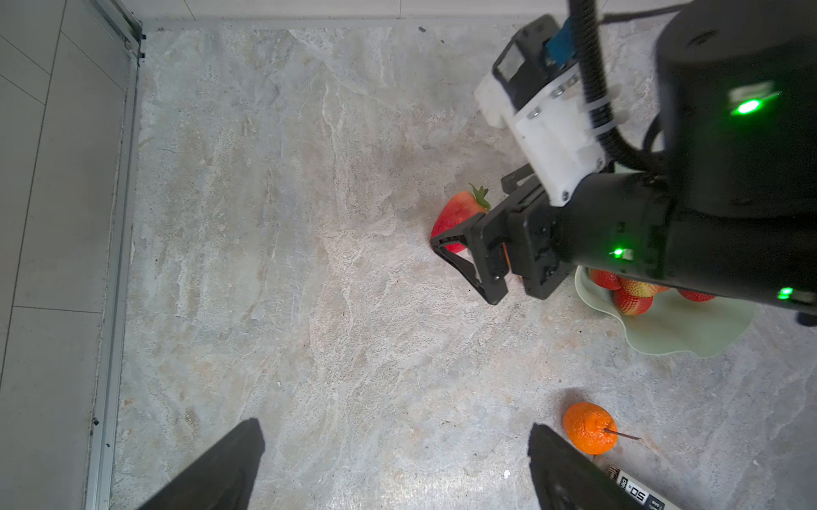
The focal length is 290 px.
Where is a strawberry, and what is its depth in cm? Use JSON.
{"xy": [631, 305], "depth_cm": 34.7}
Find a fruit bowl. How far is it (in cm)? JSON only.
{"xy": [679, 326], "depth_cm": 34.7}
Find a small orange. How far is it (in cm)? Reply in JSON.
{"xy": [585, 422], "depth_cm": 31.3}
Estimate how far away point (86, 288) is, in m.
0.325
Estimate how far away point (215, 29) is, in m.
0.386
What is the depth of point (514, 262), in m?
0.207
